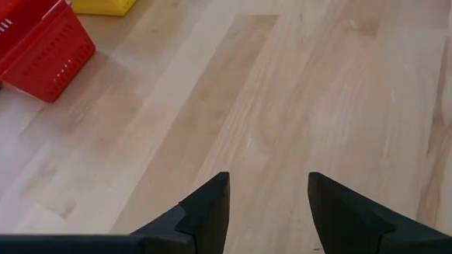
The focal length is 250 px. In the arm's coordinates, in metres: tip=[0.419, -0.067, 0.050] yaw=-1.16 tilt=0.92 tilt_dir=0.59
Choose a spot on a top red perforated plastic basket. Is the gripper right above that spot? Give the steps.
Top red perforated plastic basket: at (43, 46)
Going straight down, the gripper lands at: (281, 218)
Gap right in the picture ≈ -0.226 m
Gap up in the picture ≈ 0.178 m
Picture right, in the arm's axes = (cos(yaw), sin(yaw)) = (cos(-1.16), sin(-1.16)) = (0.399, -0.917)
Picture up, in the arm's axes = (-sin(yaw), cos(yaw)) = (0.917, 0.399)
Move = gap right · picture right + gap up · picture up = -0.226 · (0.399, -0.917) + 0.178 · (0.917, 0.399) = (0.073, 0.278) m
Goal = tip + move = (0.419, -0.067) + (0.073, 0.278) = (0.492, 0.211) m
Length of the move = √(0.073² + 0.278²) = 0.287 m
Lined up (within 0.02 m)? 0.287 ≥ 0.02, so no
